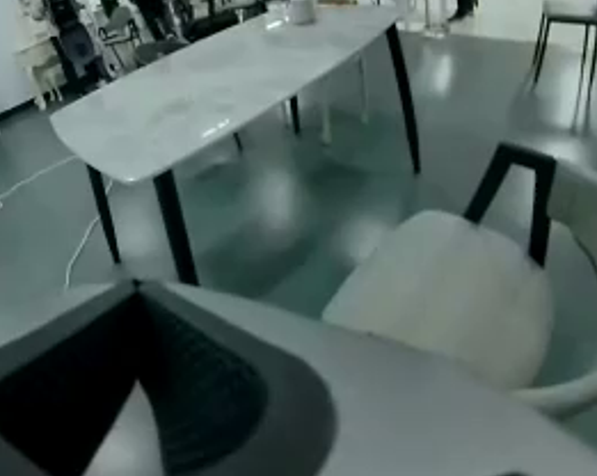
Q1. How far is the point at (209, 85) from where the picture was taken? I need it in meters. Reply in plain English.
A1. Roughly 0.78 m.

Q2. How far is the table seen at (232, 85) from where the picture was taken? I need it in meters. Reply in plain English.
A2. 0.76 m from the camera.

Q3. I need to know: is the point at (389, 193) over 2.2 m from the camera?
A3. no

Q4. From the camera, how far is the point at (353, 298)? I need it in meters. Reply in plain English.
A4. Roughly 0.69 m from the viewpoint.

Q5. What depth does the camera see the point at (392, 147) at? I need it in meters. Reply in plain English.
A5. Estimated at 1.73 m.

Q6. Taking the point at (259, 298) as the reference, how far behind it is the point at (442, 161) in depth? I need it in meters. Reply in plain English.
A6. The point at (442, 161) sits 0.40 m further back.

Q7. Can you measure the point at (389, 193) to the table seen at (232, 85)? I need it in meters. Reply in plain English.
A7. Around 0.94 m.

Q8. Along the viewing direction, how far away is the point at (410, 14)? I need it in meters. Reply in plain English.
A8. 2.99 m or so.

